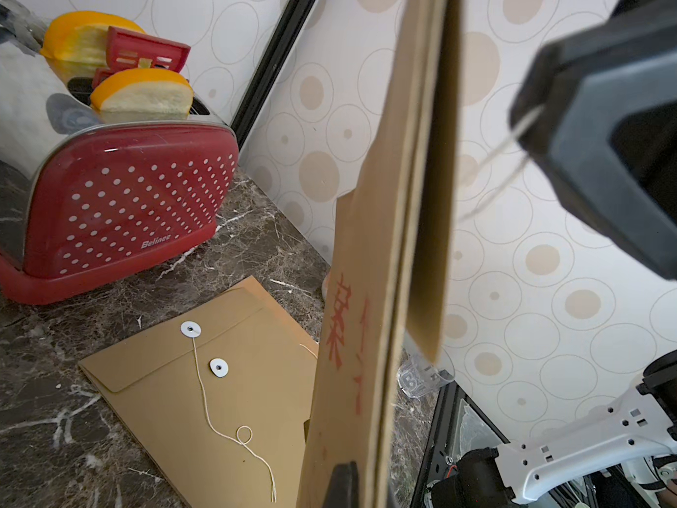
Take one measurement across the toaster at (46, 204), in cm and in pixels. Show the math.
Real size ≈ 20.5 cm
Endpoints: (11, 299), (91, 87)
Size in the image = sqrt((91 - 11)^2 + (299 - 87)^2) = 227 px
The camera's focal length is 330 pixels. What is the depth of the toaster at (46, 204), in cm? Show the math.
Depth = focal length * real size / size in the image = 330 * 20.5 / 227 = 29.8 cm
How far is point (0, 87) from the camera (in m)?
0.26
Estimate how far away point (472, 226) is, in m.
0.67
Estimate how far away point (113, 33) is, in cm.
27.8
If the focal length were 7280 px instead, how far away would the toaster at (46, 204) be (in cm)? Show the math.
Depth = focal length * real size / size in the image = 7280 * 20.5 / 227 = 657.4 cm
